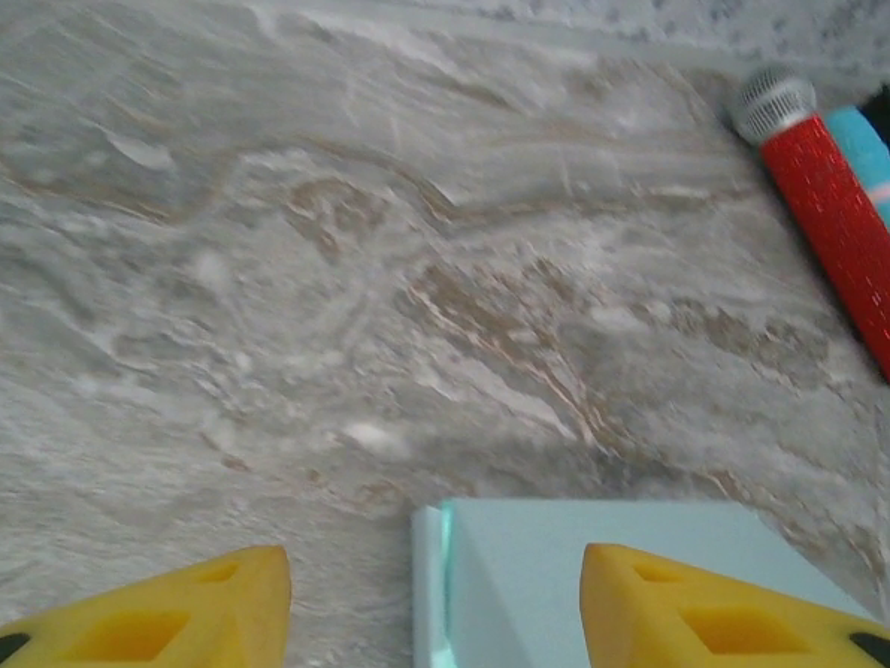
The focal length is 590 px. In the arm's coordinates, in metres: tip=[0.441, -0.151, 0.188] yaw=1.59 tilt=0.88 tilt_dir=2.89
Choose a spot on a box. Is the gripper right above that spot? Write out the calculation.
Box: at (530, 585)
Going straight down, the gripper lands at: (311, 591)
Gap right in the image: about 0.062 m
Gap up in the image: about 0.002 m
Image right, in the arm's axes = (cos(yaw), sin(yaw)) = (cos(1.59), sin(1.59)) = (-0.019, 1.000)
Image up, in the arm's axes = (-sin(yaw), cos(yaw)) = (-1.000, -0.019)
Move = gap right * image right + gap up * image up = 0.062 * (-0.019, 1.000) + 0.002 * (-1.000, -0.019) = (-0.003, 0.062) m
New position = tip + move = (0.441, -0.151) + (-0.003, 0.062) = (0.438, -0.089) m
Distance to move = sqrt((-0.003)^2 + 0.062^2) = 0.062 m
Lined up (within 0.02 m)? 0.062 >= 0.02, so no
